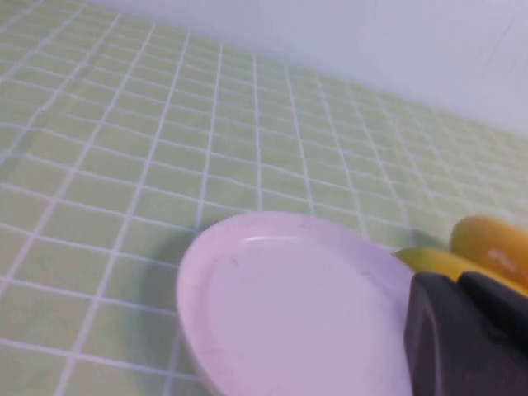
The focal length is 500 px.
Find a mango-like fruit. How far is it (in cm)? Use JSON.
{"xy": [421, 259], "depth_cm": 36.8}
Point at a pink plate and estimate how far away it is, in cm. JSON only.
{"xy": [292, 304], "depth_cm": 32.1}
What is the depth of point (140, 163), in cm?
40.0
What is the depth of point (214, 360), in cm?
26.5
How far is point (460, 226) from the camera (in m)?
0.418
